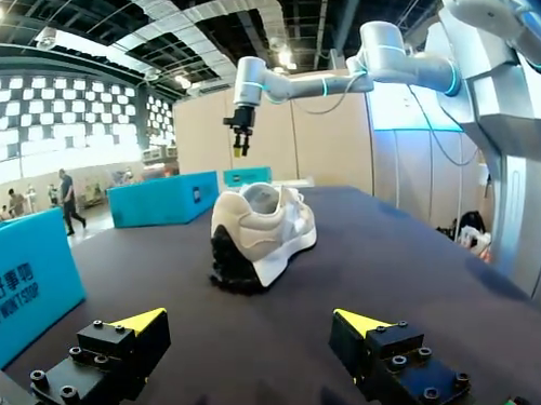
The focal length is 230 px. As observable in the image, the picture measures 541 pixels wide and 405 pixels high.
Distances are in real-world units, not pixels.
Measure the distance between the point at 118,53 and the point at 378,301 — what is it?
7.378 m

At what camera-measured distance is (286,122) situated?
2402 millimetres

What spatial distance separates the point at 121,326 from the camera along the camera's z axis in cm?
6.6

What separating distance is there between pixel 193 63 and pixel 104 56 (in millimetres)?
2860

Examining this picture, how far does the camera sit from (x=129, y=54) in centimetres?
456.9

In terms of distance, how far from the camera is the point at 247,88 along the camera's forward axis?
28.79 inches

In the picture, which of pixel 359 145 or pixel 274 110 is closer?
pixel 359 145

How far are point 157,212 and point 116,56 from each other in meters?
6.897

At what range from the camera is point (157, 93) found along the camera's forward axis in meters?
6.912

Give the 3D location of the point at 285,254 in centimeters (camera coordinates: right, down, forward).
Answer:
(2.2, 7.5, 32.5)

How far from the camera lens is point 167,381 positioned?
12.5 centimetres

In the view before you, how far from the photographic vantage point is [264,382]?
0.132m

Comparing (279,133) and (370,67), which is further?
(279,133)

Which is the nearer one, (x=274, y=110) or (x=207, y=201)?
(x=207, y=201)

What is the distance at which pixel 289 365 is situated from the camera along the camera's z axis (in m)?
0.149

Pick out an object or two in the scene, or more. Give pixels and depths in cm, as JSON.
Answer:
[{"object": "shoe", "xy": [259, 228], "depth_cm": 27.4}]

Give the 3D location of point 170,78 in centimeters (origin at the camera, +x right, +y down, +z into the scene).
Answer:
(-323.6, -432.0, 639.1)

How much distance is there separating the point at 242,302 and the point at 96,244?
504mm
